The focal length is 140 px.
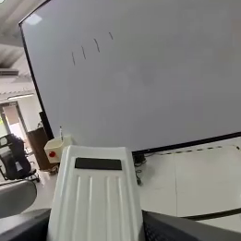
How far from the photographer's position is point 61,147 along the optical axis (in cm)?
58.8

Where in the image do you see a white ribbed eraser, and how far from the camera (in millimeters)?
(95,223), 69 millimeters

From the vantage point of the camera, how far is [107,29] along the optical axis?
21.56 inches

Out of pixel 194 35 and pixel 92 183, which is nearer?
pixel 92 183

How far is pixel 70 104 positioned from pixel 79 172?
0.60m

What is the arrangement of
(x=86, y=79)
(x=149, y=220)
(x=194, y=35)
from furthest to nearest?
1. (x=86, y=79)
2. (x=194, y=35)
3. (x=149, y=220)

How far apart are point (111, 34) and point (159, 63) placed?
231 mm

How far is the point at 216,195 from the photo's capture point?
0.45 meters

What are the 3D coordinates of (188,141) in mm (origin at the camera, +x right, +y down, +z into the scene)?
(278, 81, 544)

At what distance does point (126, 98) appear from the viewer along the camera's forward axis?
576 mm

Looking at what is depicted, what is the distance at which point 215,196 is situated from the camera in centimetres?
44.6

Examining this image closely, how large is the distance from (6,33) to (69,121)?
2506mm

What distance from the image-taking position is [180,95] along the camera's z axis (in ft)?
1.73

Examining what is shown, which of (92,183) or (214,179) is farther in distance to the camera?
(214,179)

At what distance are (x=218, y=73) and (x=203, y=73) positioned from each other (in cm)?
5.9

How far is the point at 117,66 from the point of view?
56.5 centimetres

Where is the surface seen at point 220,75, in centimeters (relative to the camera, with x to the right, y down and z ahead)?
(37.9, -17.2, 48.0)

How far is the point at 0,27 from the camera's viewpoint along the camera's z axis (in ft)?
5.00
